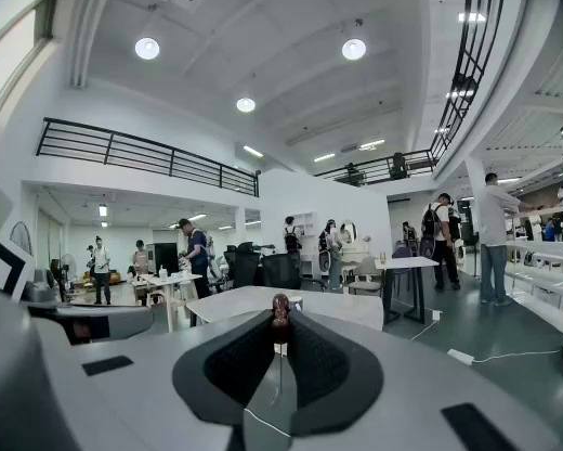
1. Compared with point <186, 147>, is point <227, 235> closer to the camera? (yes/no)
no
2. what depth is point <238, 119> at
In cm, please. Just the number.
534
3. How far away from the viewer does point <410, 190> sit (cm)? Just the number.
415
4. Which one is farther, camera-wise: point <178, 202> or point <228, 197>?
point <228, 197>
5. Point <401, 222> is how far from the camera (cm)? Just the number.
495
